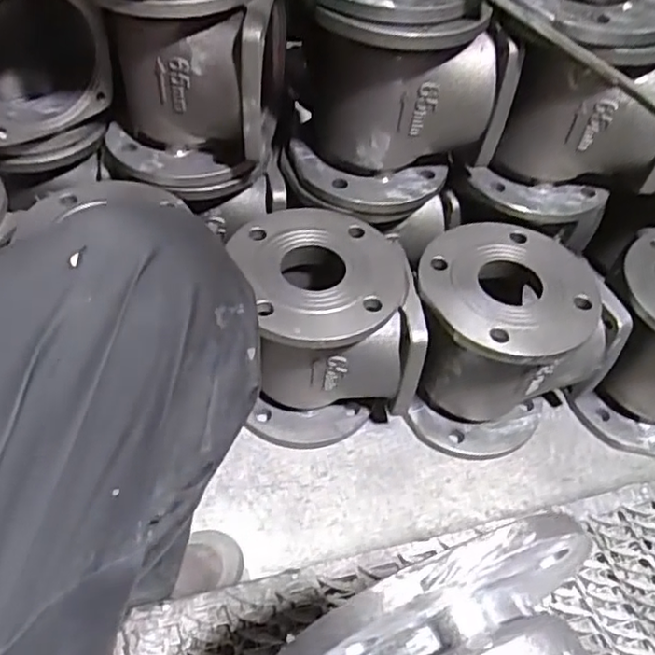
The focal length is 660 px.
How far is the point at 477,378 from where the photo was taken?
0.68 metres

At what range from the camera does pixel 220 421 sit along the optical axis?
33.5 centimetres

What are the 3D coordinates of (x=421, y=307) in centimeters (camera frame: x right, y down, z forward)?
(9.2, -2.0, 64.9)

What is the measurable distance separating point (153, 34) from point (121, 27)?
2.7cm

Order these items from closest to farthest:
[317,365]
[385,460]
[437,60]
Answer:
[437,60], [317,365], [385,460]

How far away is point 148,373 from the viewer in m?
0.30

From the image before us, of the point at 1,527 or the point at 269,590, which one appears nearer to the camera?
the point at 1,527

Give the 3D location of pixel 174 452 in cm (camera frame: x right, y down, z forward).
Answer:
(-7.4, 6.0, 31.7)

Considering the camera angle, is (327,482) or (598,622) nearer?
(598,622)

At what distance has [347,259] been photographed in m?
0.65

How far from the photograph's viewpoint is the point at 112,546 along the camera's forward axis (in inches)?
11.95

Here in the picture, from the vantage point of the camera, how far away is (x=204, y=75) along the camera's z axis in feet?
2.03

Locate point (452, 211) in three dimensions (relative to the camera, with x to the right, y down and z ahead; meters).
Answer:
(0.143, -0.133, 0.760)

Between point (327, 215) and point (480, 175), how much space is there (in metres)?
0.17

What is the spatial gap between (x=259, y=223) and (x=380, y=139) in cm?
15.0

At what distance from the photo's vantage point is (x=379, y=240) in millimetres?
670

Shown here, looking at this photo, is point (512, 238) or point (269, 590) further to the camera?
point (512, 238)

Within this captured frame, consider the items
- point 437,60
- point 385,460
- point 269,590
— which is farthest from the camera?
point 385,460

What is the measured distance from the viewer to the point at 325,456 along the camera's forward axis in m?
0.74

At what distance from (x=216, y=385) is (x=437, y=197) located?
0.51 meters

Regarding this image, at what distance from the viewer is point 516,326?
0.62 m

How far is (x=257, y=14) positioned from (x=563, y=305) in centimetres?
39.5

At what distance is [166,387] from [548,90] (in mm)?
498
